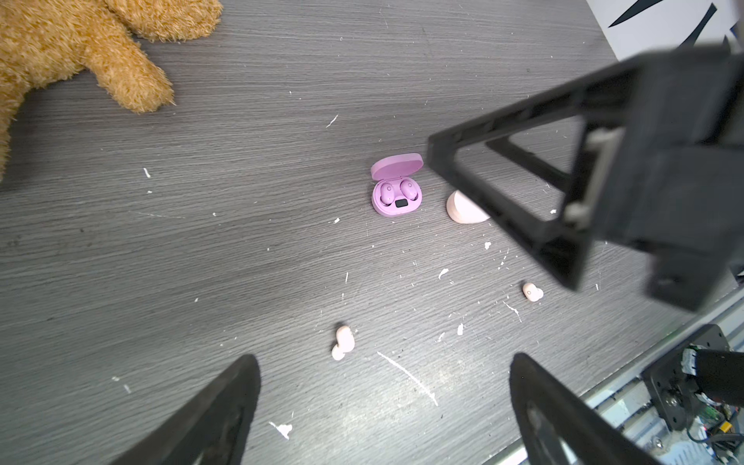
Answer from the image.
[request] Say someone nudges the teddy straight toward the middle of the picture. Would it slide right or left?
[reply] right
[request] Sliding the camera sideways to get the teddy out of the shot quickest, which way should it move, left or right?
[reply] right
